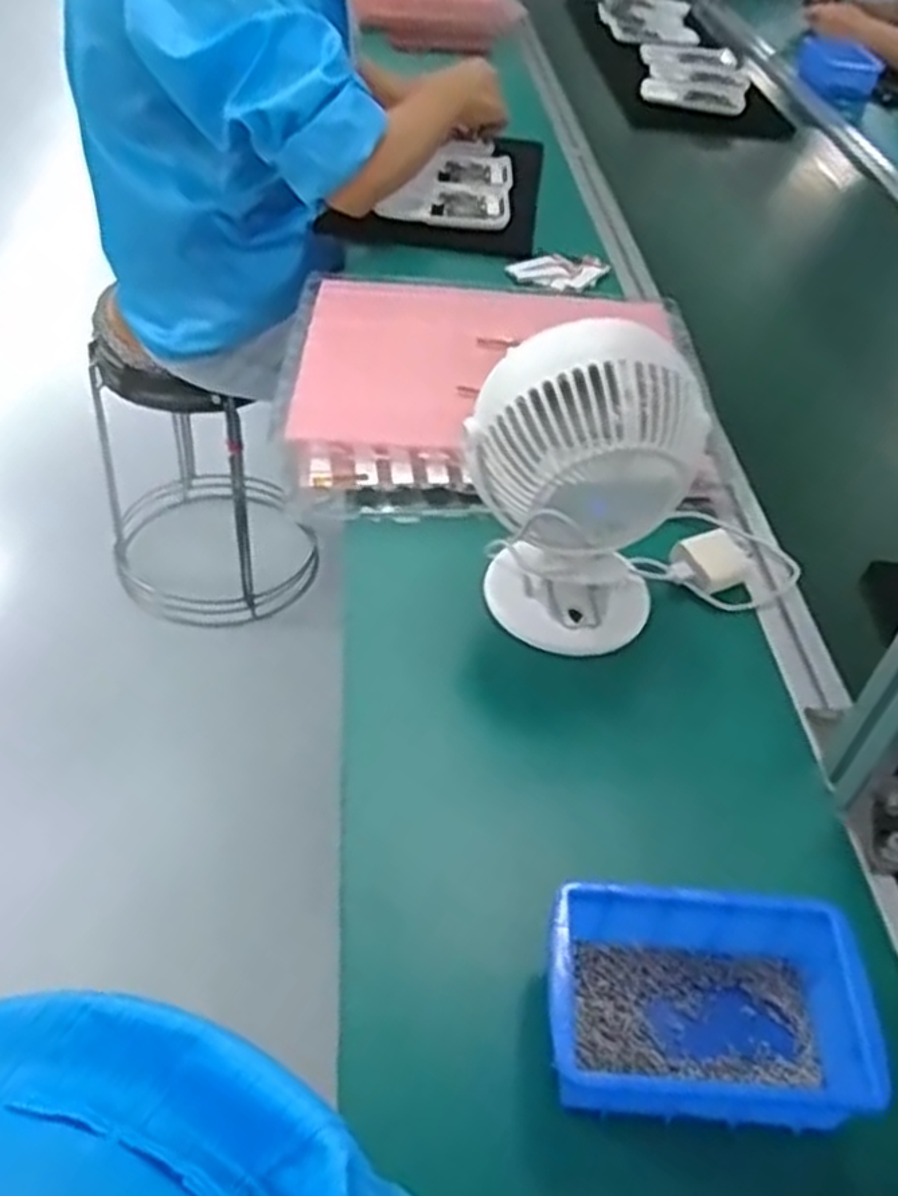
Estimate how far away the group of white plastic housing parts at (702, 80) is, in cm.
158.0
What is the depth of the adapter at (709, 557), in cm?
71.2
